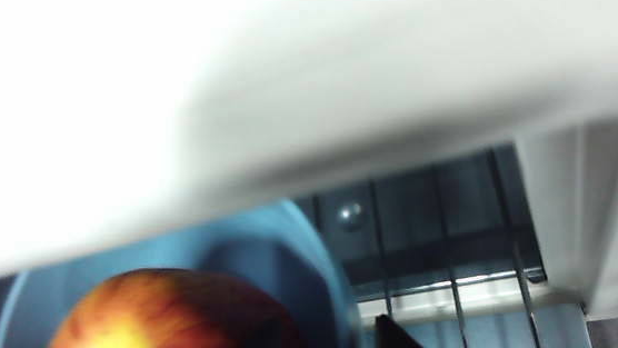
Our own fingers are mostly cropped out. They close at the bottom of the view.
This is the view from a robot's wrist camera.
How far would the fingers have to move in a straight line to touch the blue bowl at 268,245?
0.042 meters
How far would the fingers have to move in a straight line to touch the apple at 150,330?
0.043 meters
